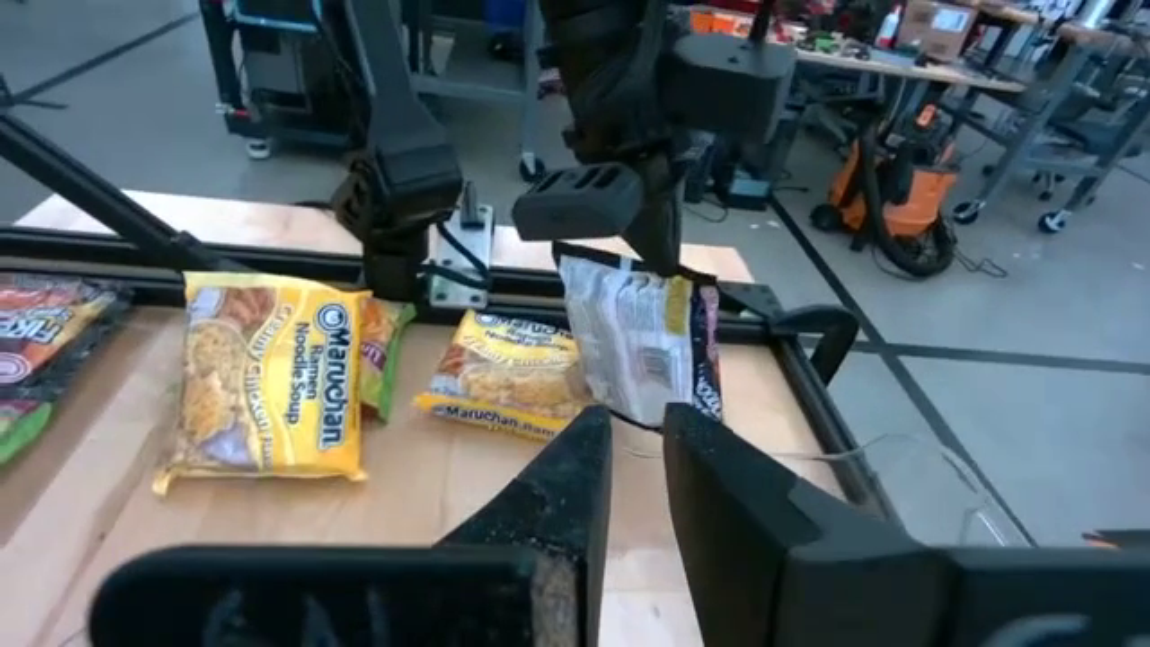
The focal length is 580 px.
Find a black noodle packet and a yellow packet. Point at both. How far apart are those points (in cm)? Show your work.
Black noodle packet: pixel (640, 313), depth: about 35.1 cm
Yellow packet: pixel (270, 407), depth: about 36.6 cm
Offset across the image: about 24.1 cm
Depth offset = 36.6 - 35.1 = 1.5 cm
Straight-line distance = sqrt(offset across the image^2 + depth offset^2) = sqrt(24.1^2 + 1.5^2) = 24.1 cm
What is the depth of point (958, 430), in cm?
184.7
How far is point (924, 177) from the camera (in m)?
2.454
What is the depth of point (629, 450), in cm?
44.2
